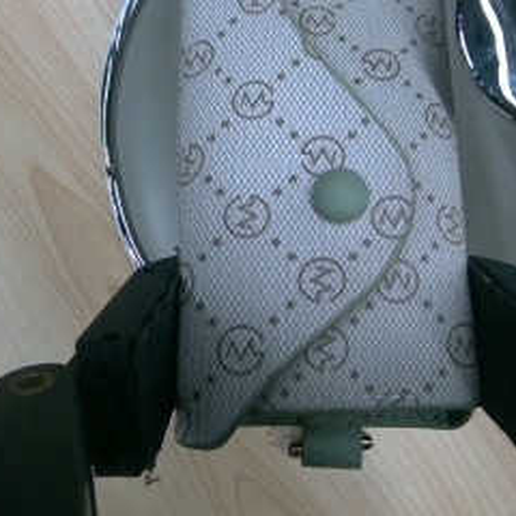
depth to the round snap button at column 340, row 196: 8.5 cm
the round snap button at column 340, row 196 span across: 1.1 cm
